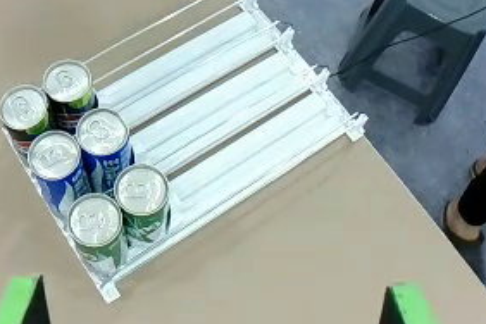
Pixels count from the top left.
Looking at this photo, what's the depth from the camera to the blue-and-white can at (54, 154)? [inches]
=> 23.1 in.
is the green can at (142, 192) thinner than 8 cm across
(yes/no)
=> Yes.
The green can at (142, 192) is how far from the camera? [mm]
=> 580 mm.
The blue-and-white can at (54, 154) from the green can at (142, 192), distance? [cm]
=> 9.3 cm.
